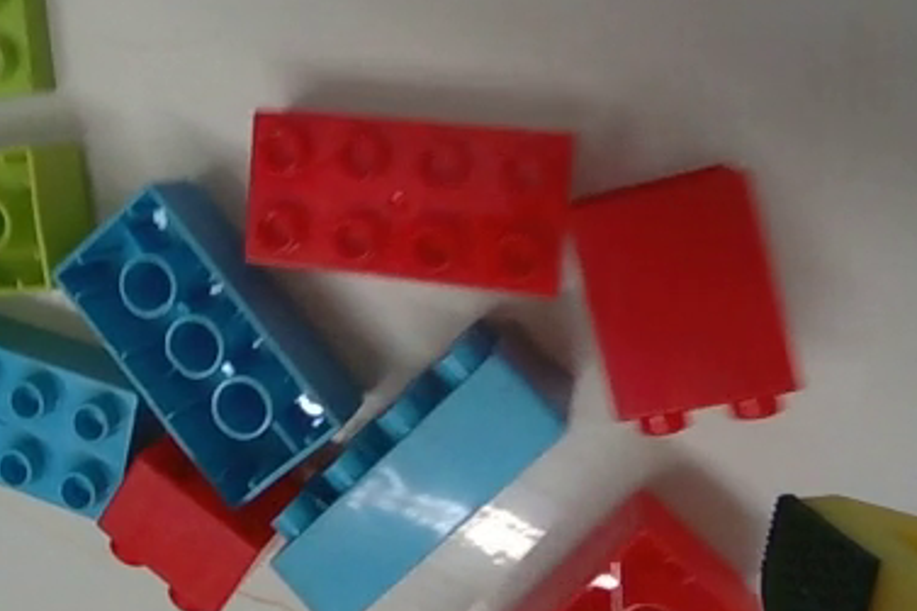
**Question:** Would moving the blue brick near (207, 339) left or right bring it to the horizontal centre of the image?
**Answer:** Right

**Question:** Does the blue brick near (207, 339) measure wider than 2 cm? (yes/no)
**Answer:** Yes

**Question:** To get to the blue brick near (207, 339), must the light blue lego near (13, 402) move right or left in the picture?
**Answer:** Right

